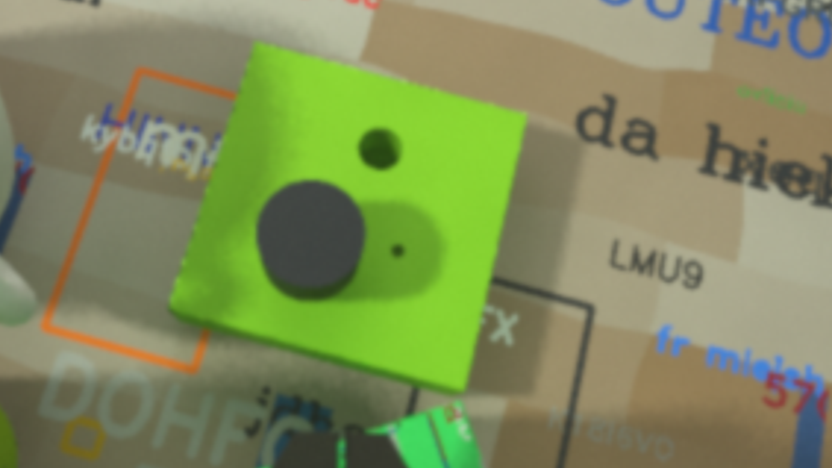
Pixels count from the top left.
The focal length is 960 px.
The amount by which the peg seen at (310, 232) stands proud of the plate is 2.7 centimeters.
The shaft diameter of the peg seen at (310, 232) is 2.9 centimeters.
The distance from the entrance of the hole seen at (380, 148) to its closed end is 2.0 centimeters.
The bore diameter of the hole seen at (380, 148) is 1.4 centimeters.
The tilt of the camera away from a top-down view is 14 degrees.
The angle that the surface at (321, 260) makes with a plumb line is 90 degrees.
